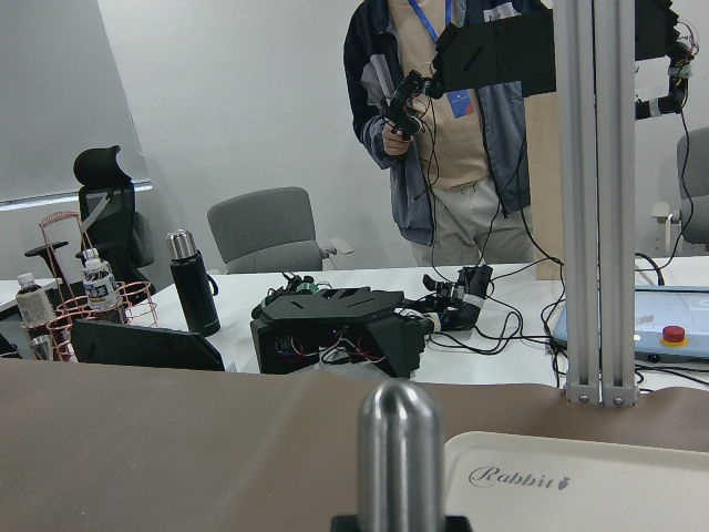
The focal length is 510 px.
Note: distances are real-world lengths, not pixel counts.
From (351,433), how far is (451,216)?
113.1 cm

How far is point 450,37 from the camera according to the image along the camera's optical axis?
104.0cm

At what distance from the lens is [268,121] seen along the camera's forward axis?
8.750ft

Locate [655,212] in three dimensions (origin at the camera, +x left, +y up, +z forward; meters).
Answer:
(-1.108, 0.193, 1.893)

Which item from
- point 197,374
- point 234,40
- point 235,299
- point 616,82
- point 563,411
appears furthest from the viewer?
point 234,40

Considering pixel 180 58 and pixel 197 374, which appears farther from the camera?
pixel 180 58

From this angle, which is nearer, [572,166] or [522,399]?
[572,166]

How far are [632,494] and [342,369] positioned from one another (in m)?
0.56

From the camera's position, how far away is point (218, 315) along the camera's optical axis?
4.173ft

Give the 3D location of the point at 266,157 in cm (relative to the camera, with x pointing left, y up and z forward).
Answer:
(47.9, 57.1, 274.8)

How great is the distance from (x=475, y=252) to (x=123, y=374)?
1.13 m

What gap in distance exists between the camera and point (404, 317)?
34.03 inches

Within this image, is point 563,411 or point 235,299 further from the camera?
point 235,299

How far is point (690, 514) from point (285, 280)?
1138mm

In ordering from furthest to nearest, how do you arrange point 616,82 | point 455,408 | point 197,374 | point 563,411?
1. point 197,374
2. point 455,408
3. point 563,411
4. point 616,82

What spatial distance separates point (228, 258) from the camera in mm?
2181

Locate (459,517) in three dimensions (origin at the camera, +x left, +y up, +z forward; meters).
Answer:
(-0.022, -0.053, 0.107)

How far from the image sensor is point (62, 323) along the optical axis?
1.14 metres

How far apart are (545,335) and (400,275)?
46.9cm

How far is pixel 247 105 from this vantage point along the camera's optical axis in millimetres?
2677

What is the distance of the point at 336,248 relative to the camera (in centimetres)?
217.0

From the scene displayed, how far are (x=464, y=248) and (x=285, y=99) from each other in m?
1.42

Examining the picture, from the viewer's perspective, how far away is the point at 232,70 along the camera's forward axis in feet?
8.66
